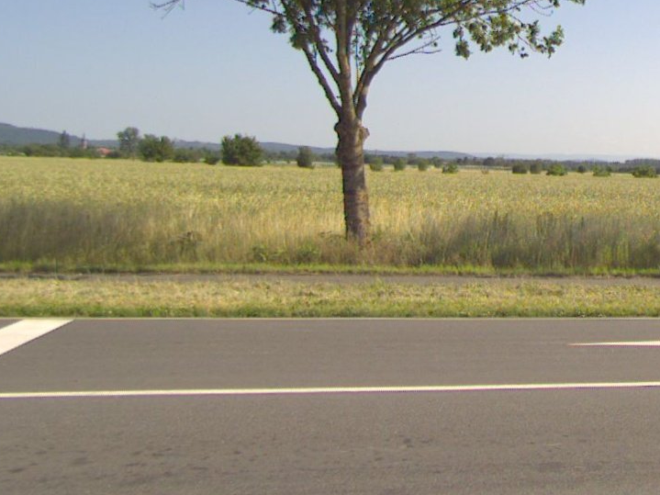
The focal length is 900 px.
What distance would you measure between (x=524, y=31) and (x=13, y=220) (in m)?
12.6

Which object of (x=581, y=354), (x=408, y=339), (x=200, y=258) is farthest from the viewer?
(x=200, y=258)

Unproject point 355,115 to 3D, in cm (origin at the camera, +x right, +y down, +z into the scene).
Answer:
(59, -283, 2025)

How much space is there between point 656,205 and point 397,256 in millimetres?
11373

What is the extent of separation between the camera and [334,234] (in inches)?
768

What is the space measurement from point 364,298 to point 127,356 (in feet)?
14.9

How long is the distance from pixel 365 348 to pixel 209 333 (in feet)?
5.60

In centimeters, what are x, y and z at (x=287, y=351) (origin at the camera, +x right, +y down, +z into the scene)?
(-33, 84, 792)

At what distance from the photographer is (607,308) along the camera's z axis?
1098 cm

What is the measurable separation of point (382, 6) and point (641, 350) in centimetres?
1183

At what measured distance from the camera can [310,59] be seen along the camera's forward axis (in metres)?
20.4

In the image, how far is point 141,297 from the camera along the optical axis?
11643 millimetres

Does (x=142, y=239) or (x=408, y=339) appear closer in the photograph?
(x=408, y=339)

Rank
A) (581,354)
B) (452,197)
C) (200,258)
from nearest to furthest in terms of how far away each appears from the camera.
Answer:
(581,354) < (200,258) < (452,197)

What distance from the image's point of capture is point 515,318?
10.4 metres

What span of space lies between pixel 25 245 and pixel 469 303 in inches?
442

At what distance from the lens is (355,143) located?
65.1ft

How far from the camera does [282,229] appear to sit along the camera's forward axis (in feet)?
73.6

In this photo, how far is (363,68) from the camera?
66.5ft

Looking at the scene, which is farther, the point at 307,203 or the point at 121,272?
the point at 307,203

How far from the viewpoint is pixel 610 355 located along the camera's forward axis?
755 cm

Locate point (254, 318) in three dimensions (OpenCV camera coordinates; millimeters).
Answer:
(-764, 716, 10038)

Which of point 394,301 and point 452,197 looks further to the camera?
point 452,197
